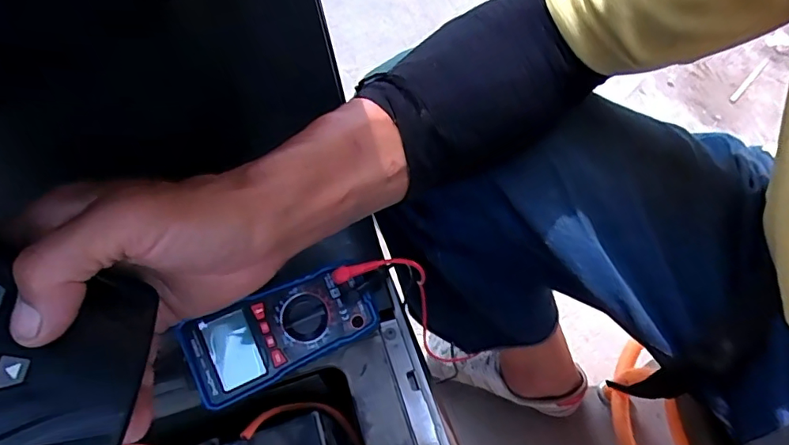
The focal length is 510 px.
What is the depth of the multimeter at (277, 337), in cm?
37.9
